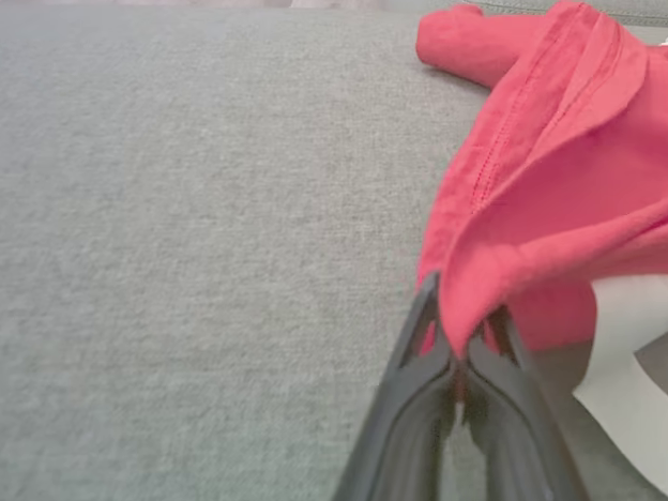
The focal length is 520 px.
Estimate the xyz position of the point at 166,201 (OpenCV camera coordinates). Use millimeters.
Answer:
(-55, -17, 194)

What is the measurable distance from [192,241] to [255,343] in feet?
0.151

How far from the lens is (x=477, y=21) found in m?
0.246

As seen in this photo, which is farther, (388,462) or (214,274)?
(214,274)

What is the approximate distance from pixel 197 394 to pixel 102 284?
0.050 metres

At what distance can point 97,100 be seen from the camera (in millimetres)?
252

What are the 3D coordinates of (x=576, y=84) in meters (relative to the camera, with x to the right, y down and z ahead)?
(0.090, -0.063, 0.183)

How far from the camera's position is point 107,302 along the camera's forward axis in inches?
6.45

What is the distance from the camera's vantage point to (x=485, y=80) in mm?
243

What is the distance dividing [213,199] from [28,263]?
56 mm

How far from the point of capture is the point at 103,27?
0.336m

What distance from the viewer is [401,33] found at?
0.314 meters

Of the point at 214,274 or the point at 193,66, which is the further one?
the point at 193,66

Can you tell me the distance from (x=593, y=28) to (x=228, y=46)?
19.0cm

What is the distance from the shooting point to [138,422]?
137 millimetres

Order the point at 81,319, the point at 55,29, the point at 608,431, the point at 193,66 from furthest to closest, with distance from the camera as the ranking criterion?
the point at 55,29 > the point at 193,66 > the point at 81,319 > the point at 608,431

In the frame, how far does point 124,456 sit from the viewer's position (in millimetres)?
132

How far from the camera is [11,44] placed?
316 millimetres

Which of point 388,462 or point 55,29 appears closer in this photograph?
point 388,462

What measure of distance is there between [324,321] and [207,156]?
0.094m

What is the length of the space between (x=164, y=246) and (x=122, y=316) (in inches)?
1.07

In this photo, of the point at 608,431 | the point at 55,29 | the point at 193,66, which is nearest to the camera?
the point at 608,431

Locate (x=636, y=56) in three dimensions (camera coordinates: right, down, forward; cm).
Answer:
(12.0, -7.9, 19.0)
